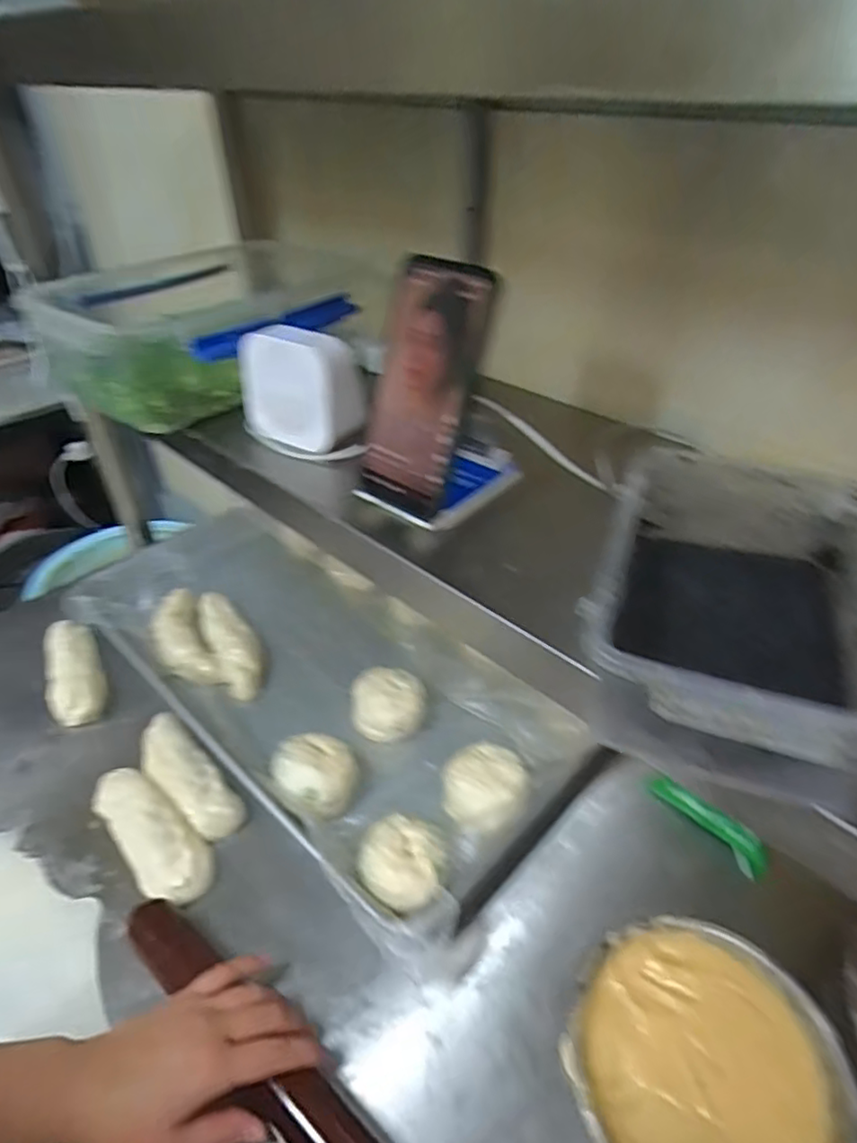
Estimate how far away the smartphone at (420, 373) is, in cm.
42.9
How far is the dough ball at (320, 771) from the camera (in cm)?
59.8
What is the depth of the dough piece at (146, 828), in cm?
57.3
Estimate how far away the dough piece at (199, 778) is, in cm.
61.4
